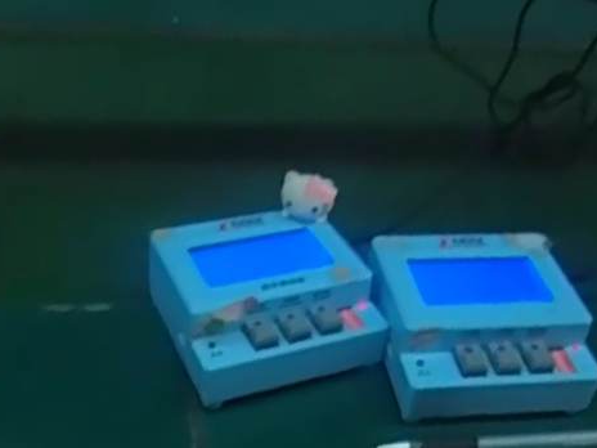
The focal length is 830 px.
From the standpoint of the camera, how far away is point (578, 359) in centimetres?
42.2

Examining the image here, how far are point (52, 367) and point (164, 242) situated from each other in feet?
0.282

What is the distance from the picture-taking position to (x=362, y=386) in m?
0.429

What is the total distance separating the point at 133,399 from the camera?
0.417m

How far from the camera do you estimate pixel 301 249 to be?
45.9 centimetres

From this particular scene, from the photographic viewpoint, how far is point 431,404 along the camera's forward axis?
16.17 inches

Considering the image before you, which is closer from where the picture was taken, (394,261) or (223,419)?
(223,419)

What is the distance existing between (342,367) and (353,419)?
0.029 meters

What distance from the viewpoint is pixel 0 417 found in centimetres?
39.7

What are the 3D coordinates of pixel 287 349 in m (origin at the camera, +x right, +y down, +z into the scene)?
(-0.005, 0.062, 0.410)

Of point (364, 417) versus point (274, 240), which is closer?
point (364, 417)

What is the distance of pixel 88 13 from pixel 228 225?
565 mm

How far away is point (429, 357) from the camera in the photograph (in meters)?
0.415

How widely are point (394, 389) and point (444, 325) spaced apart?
0.044 meters

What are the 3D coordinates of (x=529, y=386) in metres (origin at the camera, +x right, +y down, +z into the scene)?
(0.115, 0.081, 0.415)

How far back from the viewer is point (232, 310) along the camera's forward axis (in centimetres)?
39.8

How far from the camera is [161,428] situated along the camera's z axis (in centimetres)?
40.2

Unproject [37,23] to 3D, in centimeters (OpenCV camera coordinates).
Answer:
(-29.2, -22.5, 93.8)

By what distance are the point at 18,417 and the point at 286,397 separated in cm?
12.9

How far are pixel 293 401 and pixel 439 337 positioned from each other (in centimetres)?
7.9
